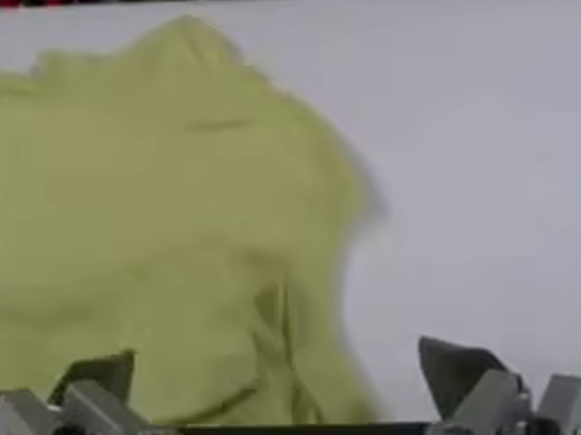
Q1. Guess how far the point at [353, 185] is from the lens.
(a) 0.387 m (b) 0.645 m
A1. a

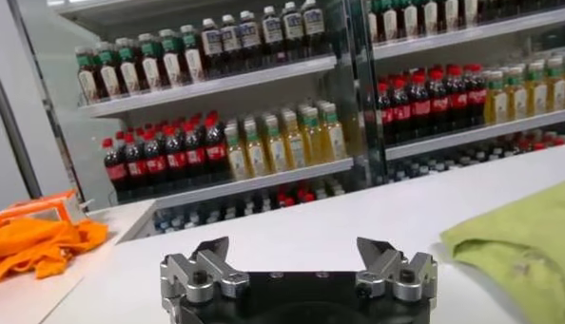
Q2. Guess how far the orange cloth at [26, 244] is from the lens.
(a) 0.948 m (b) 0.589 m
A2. b

